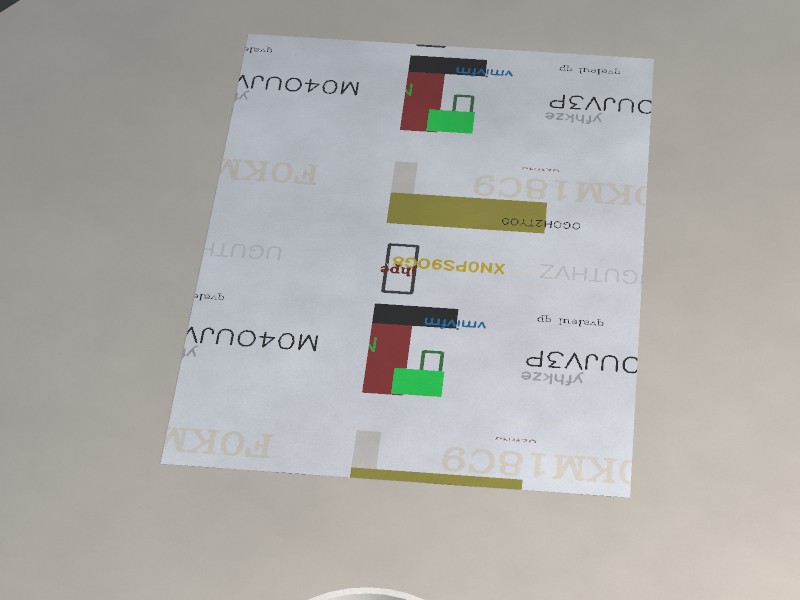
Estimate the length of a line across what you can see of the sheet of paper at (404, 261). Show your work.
Physical size ~ 21.0 cm
Edges: (205, 247), (641, 278)
Size in pixels = sqrt((641 - 205)**2 + (278 - 247)**2) = 437 px
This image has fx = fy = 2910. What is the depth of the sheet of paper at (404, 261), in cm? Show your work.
Distance from the camera = focal length * physical size / size in pixels = 2910 * 21.0 / 437 = 139.8 cm
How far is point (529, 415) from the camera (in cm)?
132.1
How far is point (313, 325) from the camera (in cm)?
136.1
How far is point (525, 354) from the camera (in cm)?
134.8
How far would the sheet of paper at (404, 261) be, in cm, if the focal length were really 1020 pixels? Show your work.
Distance from the camera = focal length * physical size / size in pixels = 1020 * 21.0 / 437 = 49.0 cm
